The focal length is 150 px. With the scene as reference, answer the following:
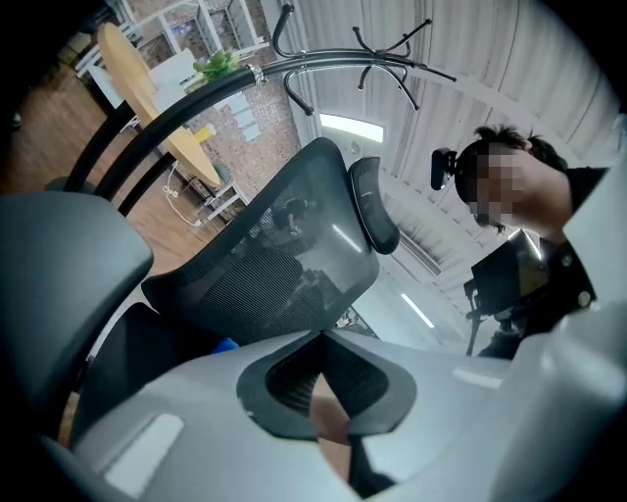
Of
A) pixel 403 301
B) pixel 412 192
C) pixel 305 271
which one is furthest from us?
pixel 403 301

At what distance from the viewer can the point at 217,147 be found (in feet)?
5.835

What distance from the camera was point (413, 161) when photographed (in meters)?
1.613

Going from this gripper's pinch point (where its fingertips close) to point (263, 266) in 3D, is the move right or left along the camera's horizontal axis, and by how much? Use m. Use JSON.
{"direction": "left", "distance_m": 0.112}

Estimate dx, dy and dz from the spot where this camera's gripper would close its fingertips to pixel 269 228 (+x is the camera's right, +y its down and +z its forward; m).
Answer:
(-0.096, -0.098, 0.154)

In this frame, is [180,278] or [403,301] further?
[403,301]

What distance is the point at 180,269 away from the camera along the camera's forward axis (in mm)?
181

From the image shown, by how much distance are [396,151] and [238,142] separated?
8.124 feet

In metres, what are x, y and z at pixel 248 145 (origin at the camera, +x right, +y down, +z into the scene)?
(-1.186, -1.844, 2.071)

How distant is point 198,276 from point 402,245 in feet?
9.499

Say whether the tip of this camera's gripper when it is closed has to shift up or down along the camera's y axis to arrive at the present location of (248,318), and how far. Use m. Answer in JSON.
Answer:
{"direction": "down", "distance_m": 0.082}

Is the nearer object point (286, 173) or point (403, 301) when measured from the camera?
point (286, 173)

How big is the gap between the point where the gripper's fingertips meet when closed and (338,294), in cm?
34.3

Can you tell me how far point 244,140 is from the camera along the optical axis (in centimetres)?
197.7

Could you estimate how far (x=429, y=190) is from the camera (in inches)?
66.65

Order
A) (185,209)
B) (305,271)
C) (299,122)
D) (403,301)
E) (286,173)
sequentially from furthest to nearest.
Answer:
(403,301) > (299,122) > (185,209) > (305,271) > (286,173)

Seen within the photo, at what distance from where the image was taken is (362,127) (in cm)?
135.9

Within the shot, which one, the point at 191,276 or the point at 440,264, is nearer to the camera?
the point at 191,276

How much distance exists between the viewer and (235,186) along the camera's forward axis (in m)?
2.216

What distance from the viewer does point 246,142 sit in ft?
6.619

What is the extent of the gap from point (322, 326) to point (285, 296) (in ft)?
0.606

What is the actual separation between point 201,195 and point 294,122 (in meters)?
2.158

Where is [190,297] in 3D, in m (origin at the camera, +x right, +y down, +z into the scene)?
(-0.215, 0.076, 0.199)

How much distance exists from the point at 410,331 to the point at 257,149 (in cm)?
551.6

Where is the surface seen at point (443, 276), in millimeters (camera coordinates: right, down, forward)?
(2430, 468, 2328)

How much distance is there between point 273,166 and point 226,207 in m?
1.223

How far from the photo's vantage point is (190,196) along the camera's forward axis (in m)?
1.806
